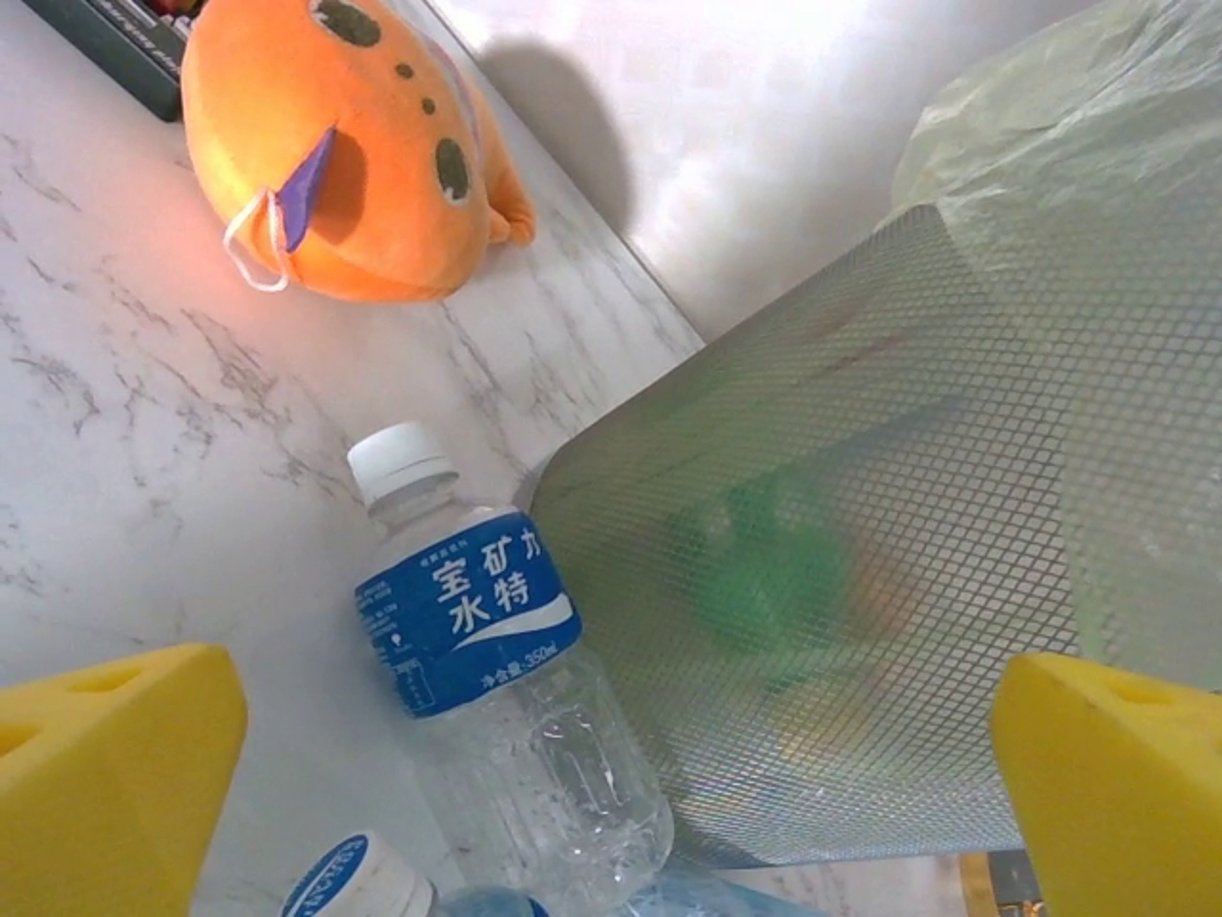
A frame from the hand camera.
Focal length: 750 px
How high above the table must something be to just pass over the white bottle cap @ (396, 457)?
4.7 centimetres.
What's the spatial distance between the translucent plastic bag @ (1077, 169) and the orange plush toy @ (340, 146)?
20.8 centimetres.
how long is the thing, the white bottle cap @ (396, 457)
2.8 centimetres.
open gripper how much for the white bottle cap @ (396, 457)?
1.9 centimetres.
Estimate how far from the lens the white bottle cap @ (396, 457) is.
24.0 centimetres.
